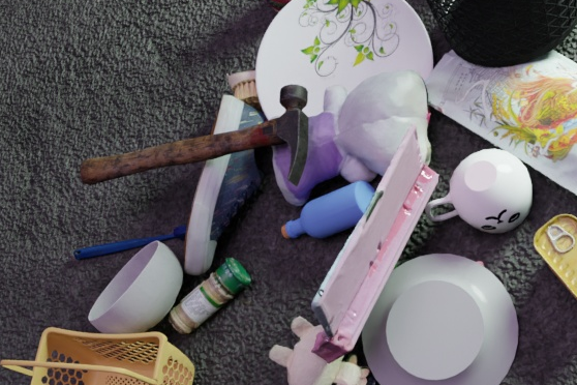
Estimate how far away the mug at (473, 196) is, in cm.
105.4
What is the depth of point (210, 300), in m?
1.155
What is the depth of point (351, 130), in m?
1.097
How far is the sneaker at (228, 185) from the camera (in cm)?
120.8
